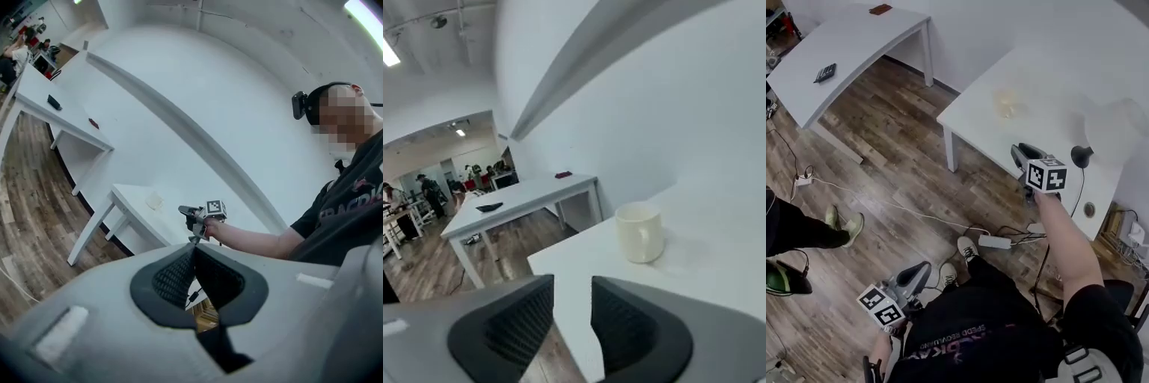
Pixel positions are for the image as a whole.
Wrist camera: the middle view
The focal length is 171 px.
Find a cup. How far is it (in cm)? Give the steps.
Position in the image: (638, 231)
Opposite edges: (617, 237), (663, 228)
Size in pixels = sqrt((663 - 617)**2 + (237 - 228)**2) = 47 px
Physical size ~ 7.9 cm
Depth = focal length * physical size / size in pixels = 171 * 7.9 / 47 = 28.7 cm
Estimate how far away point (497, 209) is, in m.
0.98
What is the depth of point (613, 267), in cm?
30.1
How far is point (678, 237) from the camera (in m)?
0.32
